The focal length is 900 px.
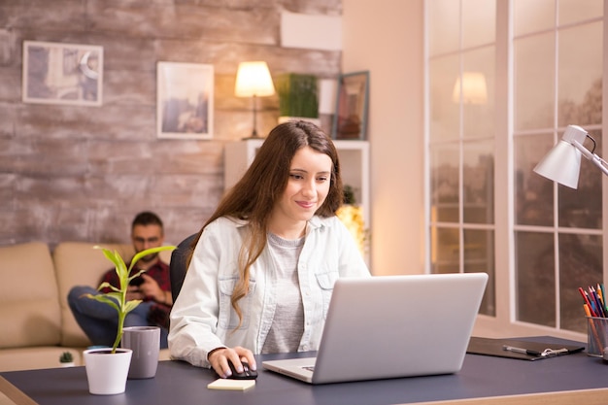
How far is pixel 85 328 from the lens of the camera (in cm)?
446

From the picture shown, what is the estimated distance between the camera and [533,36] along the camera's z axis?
4.28m

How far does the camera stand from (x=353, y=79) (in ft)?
18.7

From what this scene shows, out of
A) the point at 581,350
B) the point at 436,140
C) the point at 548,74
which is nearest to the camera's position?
the point at 581,350

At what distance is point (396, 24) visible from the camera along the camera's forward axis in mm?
5301

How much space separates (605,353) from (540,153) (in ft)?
7.48

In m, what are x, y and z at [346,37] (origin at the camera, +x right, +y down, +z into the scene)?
(0.27, -1.06, 5.80)

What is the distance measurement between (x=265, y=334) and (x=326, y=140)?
549mm

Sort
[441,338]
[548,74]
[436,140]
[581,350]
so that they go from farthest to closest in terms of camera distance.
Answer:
[436,140] > [548,74] > [581,350] > [441,338]

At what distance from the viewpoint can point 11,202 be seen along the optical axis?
16.3 feet

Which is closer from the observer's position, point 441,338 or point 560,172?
point 441,338

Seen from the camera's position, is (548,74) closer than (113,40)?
Yes

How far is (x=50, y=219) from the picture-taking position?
16.6 feet

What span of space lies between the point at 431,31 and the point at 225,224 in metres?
2.94

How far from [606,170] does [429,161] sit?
2765mm

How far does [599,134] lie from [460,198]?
1.08 m

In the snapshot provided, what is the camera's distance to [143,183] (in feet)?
17.4

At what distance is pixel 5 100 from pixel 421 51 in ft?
7.63

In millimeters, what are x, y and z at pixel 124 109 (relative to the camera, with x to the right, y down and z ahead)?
(-1039, -541, 5234)

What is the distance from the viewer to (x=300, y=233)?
254 centimetres

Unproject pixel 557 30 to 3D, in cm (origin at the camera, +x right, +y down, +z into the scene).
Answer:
(116, -78, 412)

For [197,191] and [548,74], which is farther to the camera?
[197,191]

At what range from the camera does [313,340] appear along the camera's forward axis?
2.45 meters
